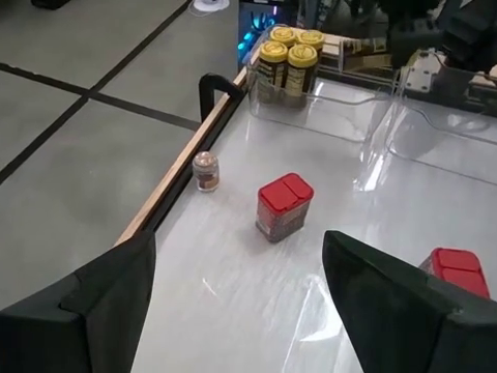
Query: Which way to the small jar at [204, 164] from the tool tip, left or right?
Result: Left
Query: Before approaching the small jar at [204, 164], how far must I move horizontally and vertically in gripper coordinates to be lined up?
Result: Left by 0.9 inches and down by 3.3 inches
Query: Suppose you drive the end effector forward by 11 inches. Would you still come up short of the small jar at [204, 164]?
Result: Yes
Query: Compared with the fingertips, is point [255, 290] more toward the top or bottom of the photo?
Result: Bottom
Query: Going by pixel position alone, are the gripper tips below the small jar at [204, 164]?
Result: Yes
